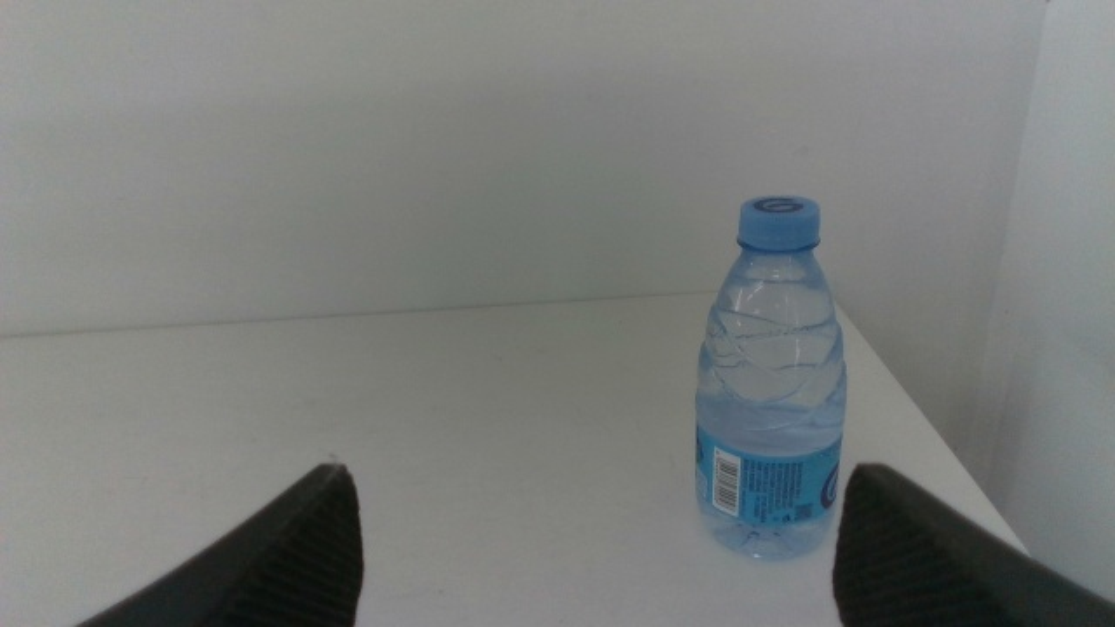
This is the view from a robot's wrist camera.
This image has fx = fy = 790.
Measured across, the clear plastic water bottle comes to 62 mm.
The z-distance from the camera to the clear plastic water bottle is 337 mm.
